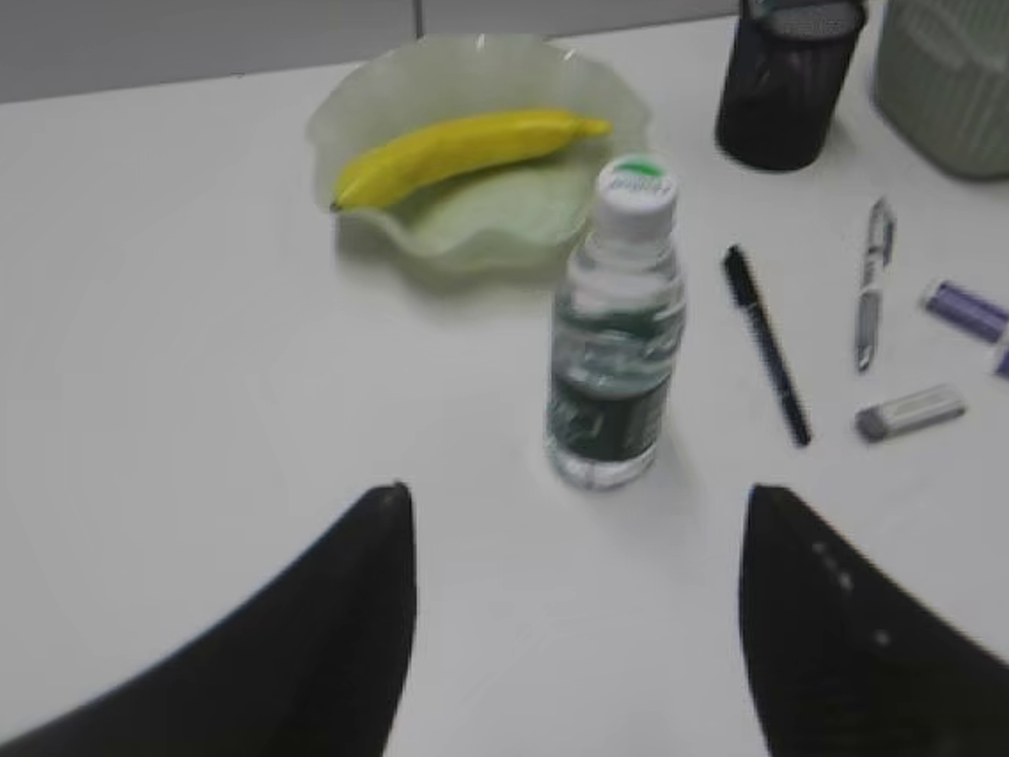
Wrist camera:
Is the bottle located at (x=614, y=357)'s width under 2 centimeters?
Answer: no
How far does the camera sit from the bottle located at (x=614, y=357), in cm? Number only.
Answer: 36.0
